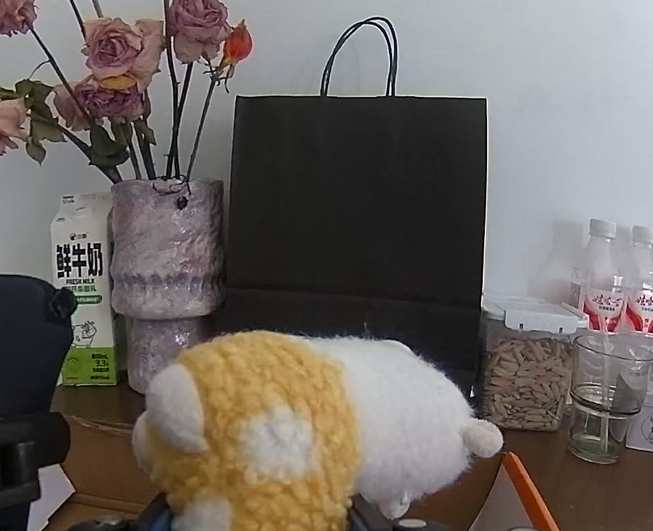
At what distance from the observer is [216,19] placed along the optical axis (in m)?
0.429

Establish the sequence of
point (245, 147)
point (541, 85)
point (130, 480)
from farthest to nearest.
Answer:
1. point (541, 85)
2. point (245, 147)
3. point (130, 480)

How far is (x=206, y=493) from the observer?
0.334 ft

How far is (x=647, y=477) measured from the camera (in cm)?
39.2

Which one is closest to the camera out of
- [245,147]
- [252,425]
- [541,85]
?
[252,425]

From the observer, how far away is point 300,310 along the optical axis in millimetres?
509

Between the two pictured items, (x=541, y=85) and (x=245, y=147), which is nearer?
(x=245, y=147)

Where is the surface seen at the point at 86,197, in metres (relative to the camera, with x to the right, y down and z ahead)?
(-0.282, -0.091, 0.577)

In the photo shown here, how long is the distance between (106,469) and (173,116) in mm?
335

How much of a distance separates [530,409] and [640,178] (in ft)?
1.049

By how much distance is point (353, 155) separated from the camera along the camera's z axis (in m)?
0.499

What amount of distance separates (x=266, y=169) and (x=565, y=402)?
0.384 metres

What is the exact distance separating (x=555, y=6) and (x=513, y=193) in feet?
0.837

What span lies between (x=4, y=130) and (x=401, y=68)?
431mm

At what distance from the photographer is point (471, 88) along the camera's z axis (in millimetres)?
570

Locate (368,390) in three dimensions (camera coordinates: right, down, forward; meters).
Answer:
(0.011, 0.032, 0.130)

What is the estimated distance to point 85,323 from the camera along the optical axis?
22.00 inches

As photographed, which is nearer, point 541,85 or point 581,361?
point 581,361

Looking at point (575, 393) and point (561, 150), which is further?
point (561, 150)

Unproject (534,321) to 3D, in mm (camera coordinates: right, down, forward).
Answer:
(201, 46, 473)

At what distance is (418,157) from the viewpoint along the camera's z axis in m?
0.483

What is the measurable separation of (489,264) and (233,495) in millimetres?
535

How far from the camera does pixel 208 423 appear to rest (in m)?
0.108
